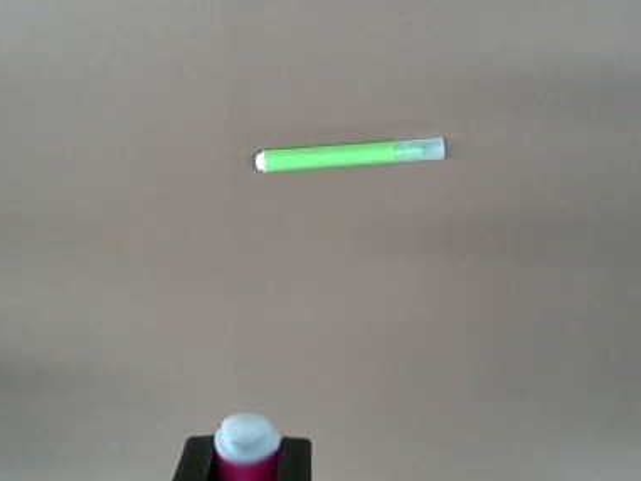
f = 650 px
In camera coordinates, the spot at <508, 258> has a depth of fifty centimetres.
Measured point to point, the spot at <290, 118> and the spot at <27, 441> are thirty-eight centimetres apart.
Of the spot at <505, 44> and the spot at <426, 401>, the shallower in depth is the spot at <505, 44>.
